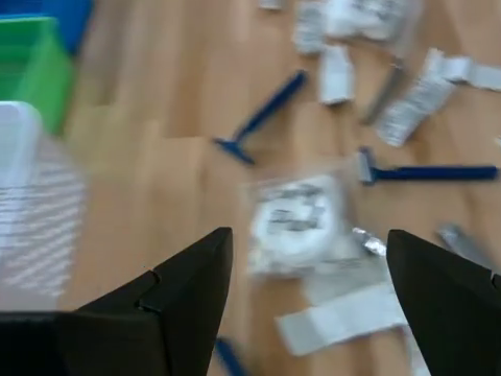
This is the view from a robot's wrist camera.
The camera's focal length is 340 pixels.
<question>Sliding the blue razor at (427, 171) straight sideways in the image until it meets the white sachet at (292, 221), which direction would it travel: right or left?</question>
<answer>Left.</answer>
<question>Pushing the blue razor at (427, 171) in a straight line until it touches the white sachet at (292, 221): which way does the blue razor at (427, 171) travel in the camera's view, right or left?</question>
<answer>Left.</answer>
